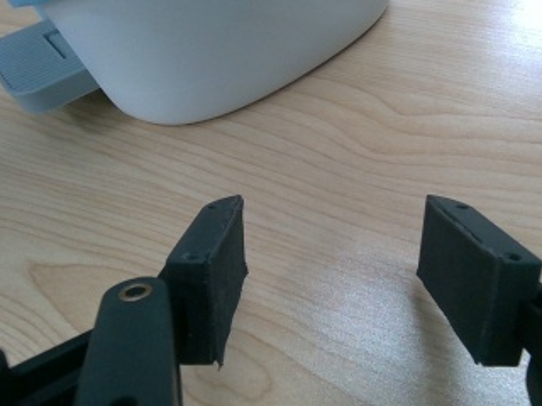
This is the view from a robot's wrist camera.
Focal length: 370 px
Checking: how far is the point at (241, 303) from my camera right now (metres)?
0.120 metres.

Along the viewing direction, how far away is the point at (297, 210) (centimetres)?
13.6 centimetres.

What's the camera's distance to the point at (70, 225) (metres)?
0.153 metres.

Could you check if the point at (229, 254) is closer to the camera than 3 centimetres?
No.

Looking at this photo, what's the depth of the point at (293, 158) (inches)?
6.0 inches.

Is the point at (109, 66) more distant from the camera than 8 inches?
No.

